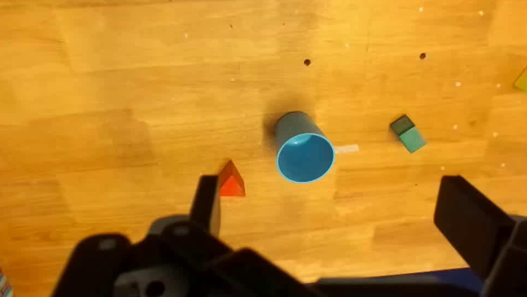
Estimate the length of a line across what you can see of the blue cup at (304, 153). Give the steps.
Real size ≈ 9.8 cm
Edge pixels: (303, 112), (306, 182)
Size in the image = √((306 − 303)² + (182 − 112)²) = 70 px
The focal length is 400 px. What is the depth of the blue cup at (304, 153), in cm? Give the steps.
Distance from the camera = focal length × real size / size in the image = 400 × 9.8 / 70 = 56.0 cm
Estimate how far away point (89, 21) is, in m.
0.493
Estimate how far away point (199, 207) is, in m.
0.129
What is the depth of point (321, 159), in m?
0.558
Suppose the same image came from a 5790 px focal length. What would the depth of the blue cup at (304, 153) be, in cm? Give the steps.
Distance from the camera = focal length × real size / size in the image = 5790 × 9.8 / 70 = 810.6 cm
